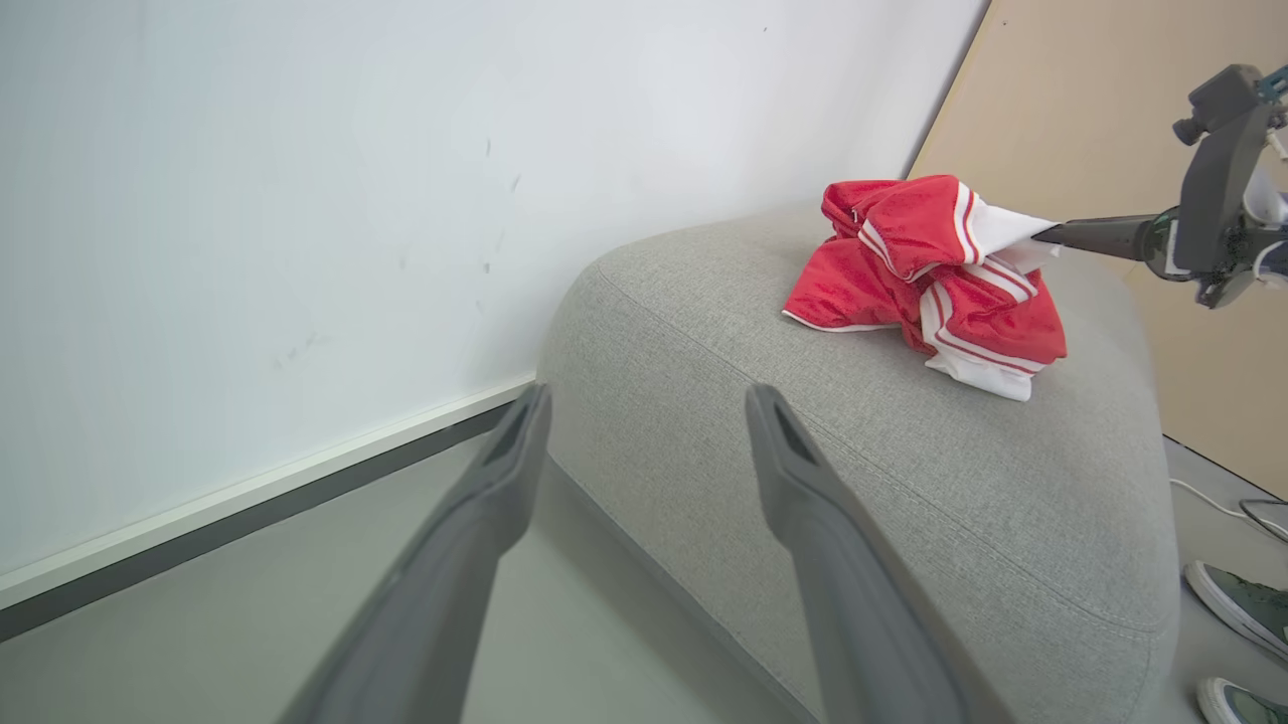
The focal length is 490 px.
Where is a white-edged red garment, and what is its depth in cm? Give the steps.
Position in the image: (928, 262)
Endpoints: (917, 349), (974, 193)
Span in the image = √((974 − 917)² + (349 − 193)²) = 166 px
Real span ≈ 12.7 cm
Distance from the camera = focal length × real span ÷ span in the image = 490 × 12.7 ÷ 166 = 37.5 cm
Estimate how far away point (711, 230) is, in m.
0.550
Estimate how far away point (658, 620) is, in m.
0.540
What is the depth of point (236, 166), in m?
0.336
